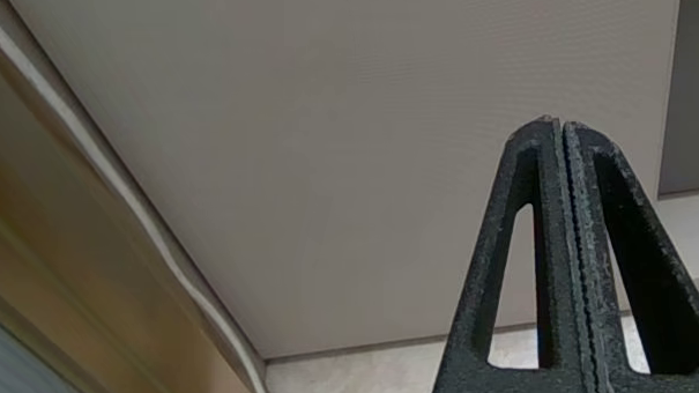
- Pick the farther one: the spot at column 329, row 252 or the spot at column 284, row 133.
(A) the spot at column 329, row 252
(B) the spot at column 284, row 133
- A
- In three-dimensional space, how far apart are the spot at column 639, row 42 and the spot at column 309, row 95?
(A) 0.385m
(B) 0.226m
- B
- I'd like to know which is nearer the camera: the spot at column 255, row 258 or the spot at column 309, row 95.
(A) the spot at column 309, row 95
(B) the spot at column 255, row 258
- A
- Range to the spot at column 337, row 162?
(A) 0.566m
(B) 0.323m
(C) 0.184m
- A
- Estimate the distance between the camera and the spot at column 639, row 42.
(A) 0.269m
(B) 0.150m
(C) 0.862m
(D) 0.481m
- D
